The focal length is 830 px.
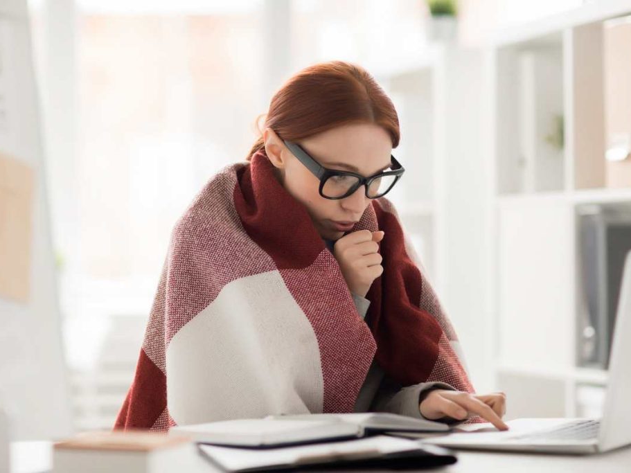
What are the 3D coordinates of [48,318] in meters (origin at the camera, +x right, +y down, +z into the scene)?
(-0.78, 0.24, 2.41)

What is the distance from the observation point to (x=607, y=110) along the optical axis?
7.11 ft

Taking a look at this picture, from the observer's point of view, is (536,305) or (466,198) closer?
(536,305)

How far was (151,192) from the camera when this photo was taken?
3649 millimetres

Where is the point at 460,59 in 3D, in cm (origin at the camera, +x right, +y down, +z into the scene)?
(50, -61, 285)

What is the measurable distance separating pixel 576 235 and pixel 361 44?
161 centimetres

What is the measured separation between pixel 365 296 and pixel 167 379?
35 cm

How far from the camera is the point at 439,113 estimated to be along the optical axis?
2.82 meters

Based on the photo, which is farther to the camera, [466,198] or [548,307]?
[466,198]

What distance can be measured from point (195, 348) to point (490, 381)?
1577mm

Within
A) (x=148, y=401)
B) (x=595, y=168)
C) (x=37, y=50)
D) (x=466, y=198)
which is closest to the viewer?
(x=148, y=401)

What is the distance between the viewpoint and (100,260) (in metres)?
3.64

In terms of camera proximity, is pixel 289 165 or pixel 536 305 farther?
pixel 536 305

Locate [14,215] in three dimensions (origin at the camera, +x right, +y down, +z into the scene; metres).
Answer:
(-0.85, -0.06, 2.35)

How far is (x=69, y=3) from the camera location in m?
3.54

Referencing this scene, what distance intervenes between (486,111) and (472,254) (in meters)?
0.55

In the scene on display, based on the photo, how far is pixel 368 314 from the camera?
137cm

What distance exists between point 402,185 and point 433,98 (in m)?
0.36

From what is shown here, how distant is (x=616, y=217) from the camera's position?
7.61ft

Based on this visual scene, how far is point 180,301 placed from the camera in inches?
47.3

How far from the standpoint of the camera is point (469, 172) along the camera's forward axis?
112 inches

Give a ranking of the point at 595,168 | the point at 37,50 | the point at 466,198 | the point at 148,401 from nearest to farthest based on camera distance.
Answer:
the point at 148,401 < the point at 595,168 < the point at 466,198 < the point at 37,50

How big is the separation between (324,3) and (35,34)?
4.12 feet
